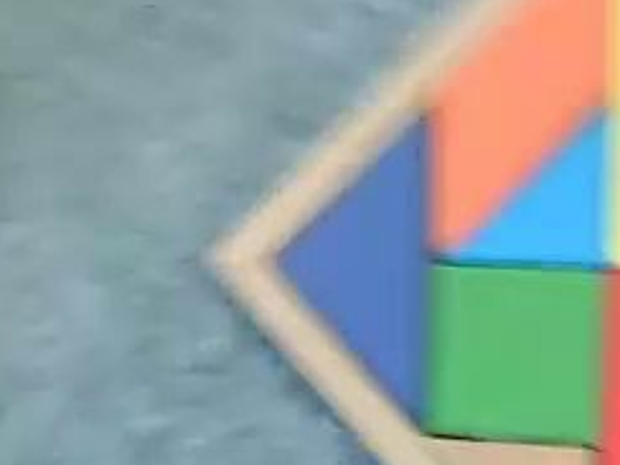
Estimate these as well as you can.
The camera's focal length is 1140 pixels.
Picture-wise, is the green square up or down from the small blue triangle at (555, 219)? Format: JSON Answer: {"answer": "down"}
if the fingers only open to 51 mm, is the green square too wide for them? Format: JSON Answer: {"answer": false}
